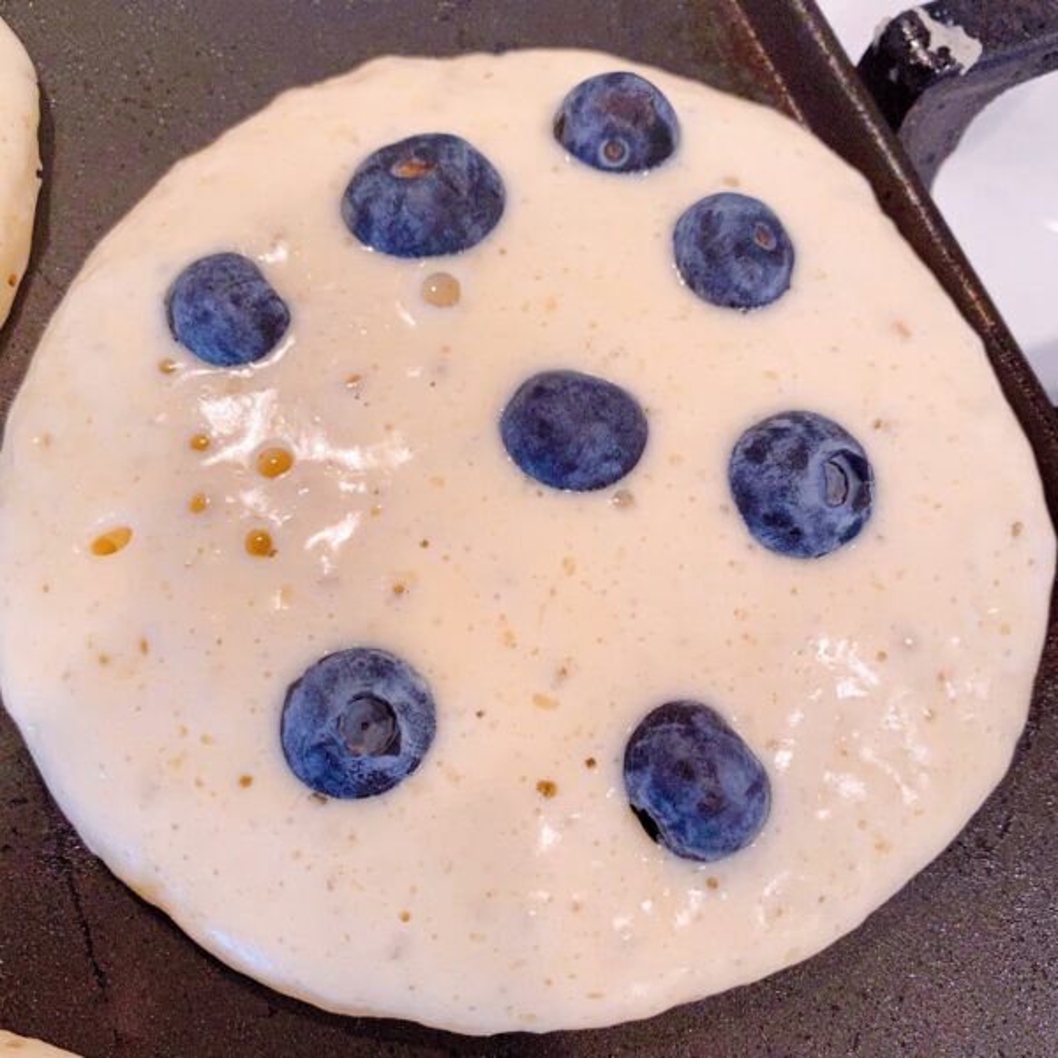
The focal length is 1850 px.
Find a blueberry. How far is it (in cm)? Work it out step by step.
Pixel: (424, 198)
Edge pixels: (342, 208), (503, 187)
Apparent size = √((503 - 342)² + (208 - 187)²) = 162 px
True size ≈ 1.7 cm
Distance = focal length × true size / apparent size = 1850 × 1.7 / 162 = 19.4 cm
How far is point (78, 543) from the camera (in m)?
0.184
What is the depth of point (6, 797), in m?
0.194
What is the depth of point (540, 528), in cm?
18.3
